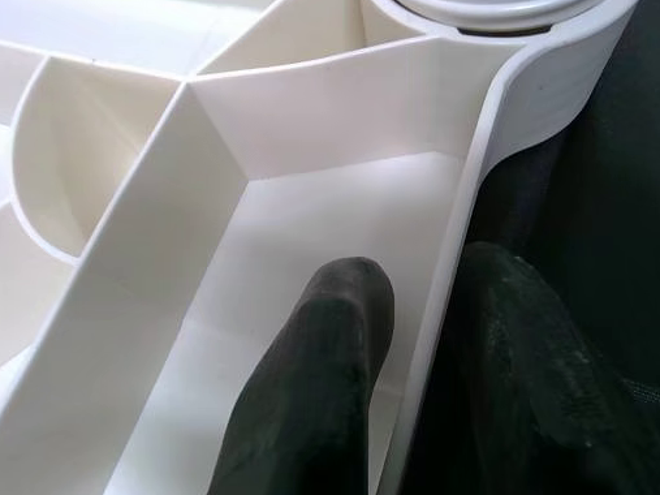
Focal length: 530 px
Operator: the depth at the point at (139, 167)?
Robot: 11.6 cm.
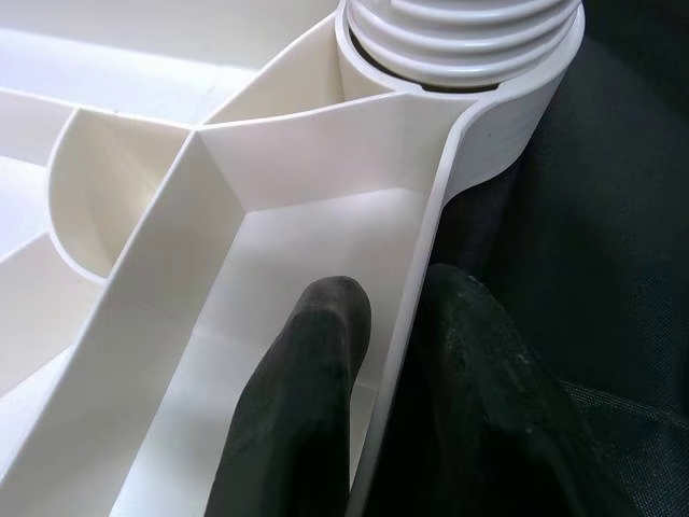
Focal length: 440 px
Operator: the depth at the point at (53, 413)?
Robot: 9.2 cm.
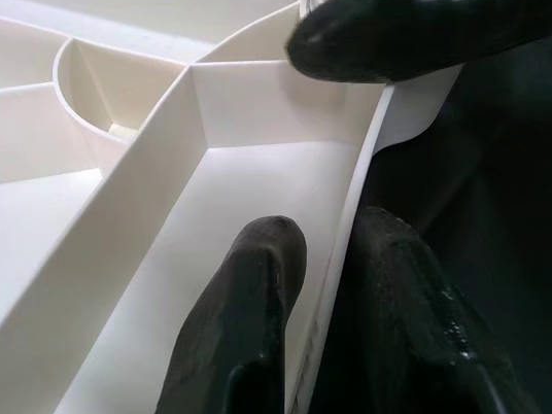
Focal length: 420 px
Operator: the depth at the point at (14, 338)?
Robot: 9.3 cm.
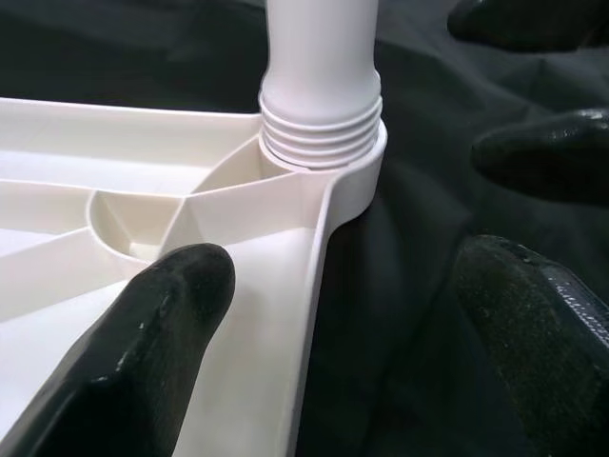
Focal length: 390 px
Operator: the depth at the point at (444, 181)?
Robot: 18.8 cm.
